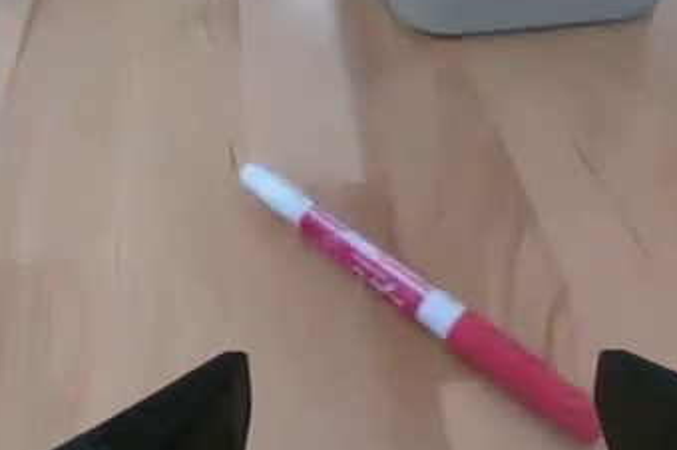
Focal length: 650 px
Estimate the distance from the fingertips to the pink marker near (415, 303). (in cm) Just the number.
7.5

